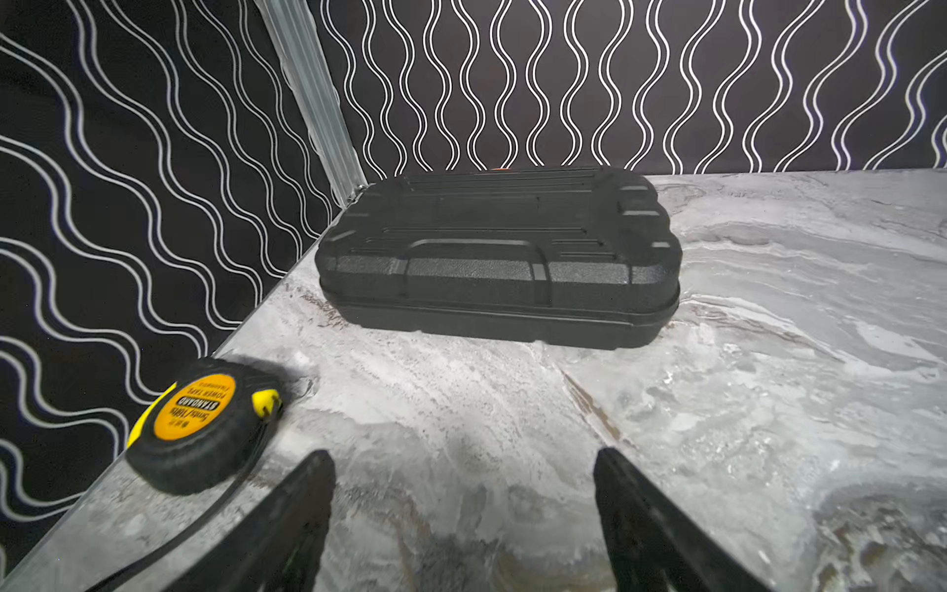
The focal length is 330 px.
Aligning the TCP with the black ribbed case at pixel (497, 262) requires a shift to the right.
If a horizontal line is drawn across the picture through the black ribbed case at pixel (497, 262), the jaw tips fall below it.
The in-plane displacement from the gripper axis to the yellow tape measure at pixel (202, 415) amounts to 14.9 centimetres to the left and 6.1 centimetres down.
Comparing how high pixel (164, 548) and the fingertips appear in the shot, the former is lower.
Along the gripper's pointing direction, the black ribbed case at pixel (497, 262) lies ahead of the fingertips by 12.2 centimetres.
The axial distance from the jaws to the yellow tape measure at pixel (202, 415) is 7.3 centimetres.
